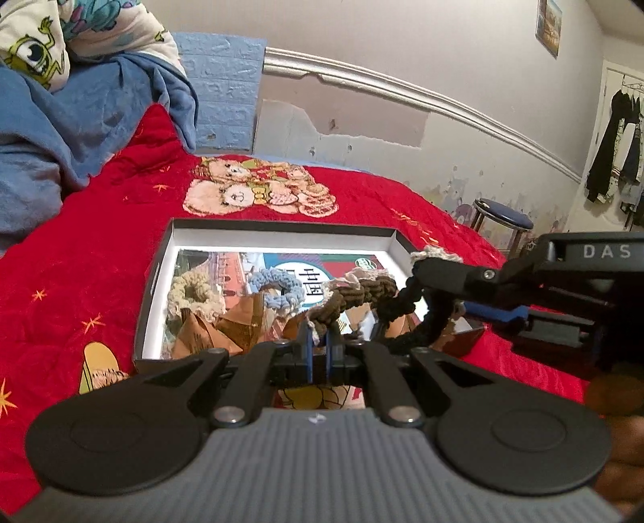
(1) Measured from the camera, is the shallow black box at [282, 225] farther than the brown crocheted scrunchie at [353, 298]?
Solution: Yes.
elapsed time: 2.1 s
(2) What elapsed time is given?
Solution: 2.1 s
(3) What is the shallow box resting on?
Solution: The shallow box is on the red bed cover.
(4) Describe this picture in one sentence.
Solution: A black gripper reaches toward a shallow box of fabric hair ties resting on a red, bear-decorated bed cover in a bedroom.
(5) Guess how far the red quilt at [100, 257] is from the lens. Round it. Tell me briefly.
Solution: It's roughly 29 cm from the lens.
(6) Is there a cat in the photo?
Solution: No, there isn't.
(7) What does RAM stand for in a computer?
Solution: Random access memory
(8) How far does the camera sit from the blue scrunchie at [278, 282]? Round it. Tell me briefly.
Solution: About 32 cm from the camera.
(9) Let me know the depth of the point at [453, 396]. Round it. Tell me briefly.
Solution: Maybe 6 cm.
